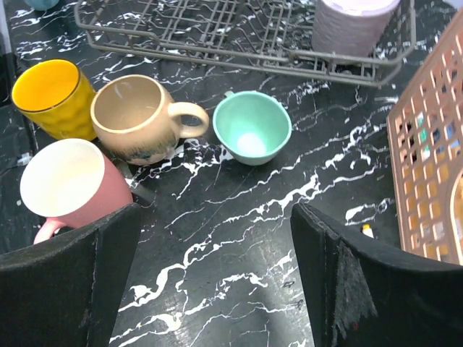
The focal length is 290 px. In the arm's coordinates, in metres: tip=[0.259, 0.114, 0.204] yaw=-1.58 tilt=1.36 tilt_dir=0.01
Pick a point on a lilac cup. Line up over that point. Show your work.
Lilac cup: pixel (351, 25)
Where the gripper would land: (236, 269)
Offset right in the image ~ 0.157 m
Offset up in the image ~ 0.279 m
Image right, in the arm's axes = (cos(yaw), sin(yaw)) = (cos(-1.58), sin(-1.58)) = (-0.009, -1.000)
Image up, in the arm's axes = (-sin(yaw), cos(yaw)) = (1.000, -0.009)
Move = offset right * image right + offset up * image up = 0.157 * (-0.009, -1.000) + 0.279 * (1.000, -0.009) = (0.278, -0.160) m
New position = tip + move = (0.259, 0.114) + (0.278, -0.160) = (0.537, -0.046) m
Length of the move = sqrt(0.278**2 + (-0.160)**2) = 0.321 m
Lined up to begin with (within 0.02 m)? 0.321 >= 0.02, so no
